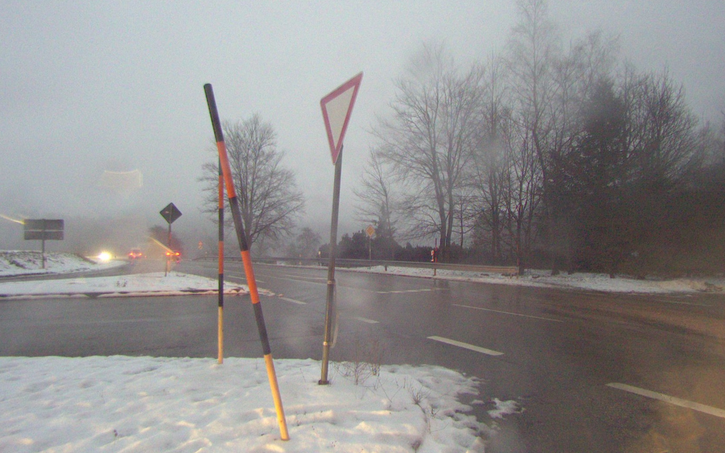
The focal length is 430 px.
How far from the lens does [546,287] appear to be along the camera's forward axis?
636 inches

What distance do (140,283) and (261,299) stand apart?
3816mm

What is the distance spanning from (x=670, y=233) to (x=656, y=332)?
20.7 metres

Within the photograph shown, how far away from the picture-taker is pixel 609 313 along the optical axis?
981 cm

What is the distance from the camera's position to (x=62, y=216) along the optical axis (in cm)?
2786

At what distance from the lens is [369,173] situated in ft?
109

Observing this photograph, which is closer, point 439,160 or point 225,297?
point 225,297

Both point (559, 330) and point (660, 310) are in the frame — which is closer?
point (559, 330)

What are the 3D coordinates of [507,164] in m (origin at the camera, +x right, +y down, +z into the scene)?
(8.03, -3.34, 24.49)

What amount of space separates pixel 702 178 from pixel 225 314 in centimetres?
2596

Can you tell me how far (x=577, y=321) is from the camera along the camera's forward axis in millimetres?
8877

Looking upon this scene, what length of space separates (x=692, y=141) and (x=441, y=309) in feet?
72.2

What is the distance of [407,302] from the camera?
11.0m

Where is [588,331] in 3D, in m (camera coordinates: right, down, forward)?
(4.11, 1.84, 7.95)

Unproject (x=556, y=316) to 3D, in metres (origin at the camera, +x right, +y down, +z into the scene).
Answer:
(4.20, 1.89, 9.48)

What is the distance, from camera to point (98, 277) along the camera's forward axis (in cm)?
1257

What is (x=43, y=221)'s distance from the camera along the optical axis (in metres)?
27.4

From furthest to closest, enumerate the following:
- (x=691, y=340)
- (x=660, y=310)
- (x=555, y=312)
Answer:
(x=660, y=310) → (x=555, y=312) → (x=691, y=340)

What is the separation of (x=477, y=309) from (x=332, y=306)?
11.3ft

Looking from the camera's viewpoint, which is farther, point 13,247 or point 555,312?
point 13,247

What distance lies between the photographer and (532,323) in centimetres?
863

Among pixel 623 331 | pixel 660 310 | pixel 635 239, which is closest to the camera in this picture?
pixel 623 331

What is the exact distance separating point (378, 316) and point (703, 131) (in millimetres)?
27047
